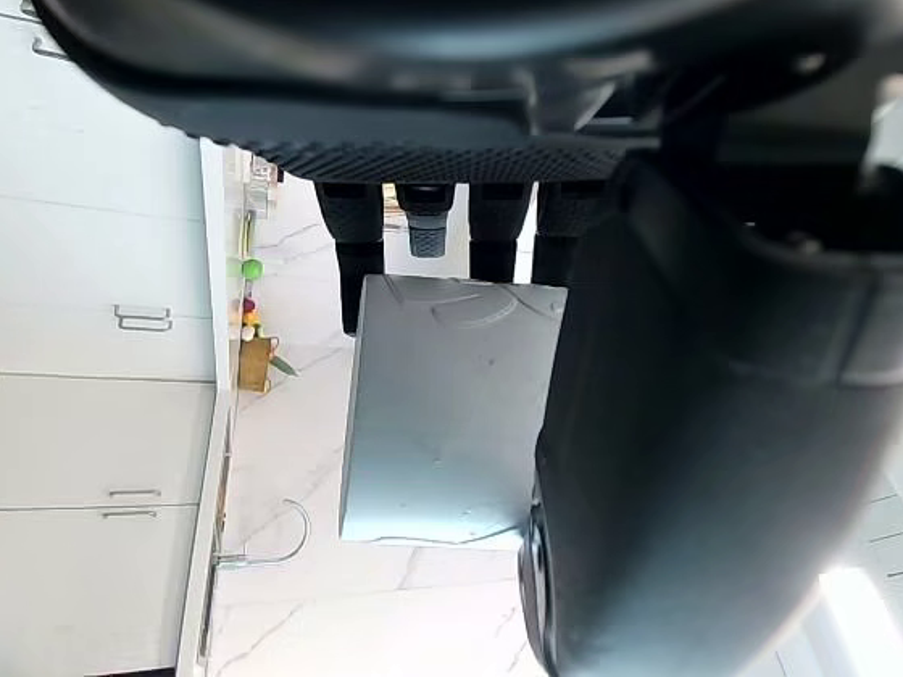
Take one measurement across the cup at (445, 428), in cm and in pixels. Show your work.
Physical span ≈ 6.0 cm
Edges: (430, 541), (466, 282)
Span in pixels = √((466 - 430)² + (541 - 282)²) = 261 px
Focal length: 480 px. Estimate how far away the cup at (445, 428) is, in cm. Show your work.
Distance = focal length · physical span / span in pixels = 480 · 6.0 / 261 = 11.0 cm
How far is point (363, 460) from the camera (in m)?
0.103
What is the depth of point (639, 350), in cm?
4.8
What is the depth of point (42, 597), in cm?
121.4
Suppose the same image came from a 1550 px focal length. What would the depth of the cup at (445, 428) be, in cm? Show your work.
Distance = focal length · physical span / span in pixels = 1550 · 6.0 / 261 = 35.6 cm
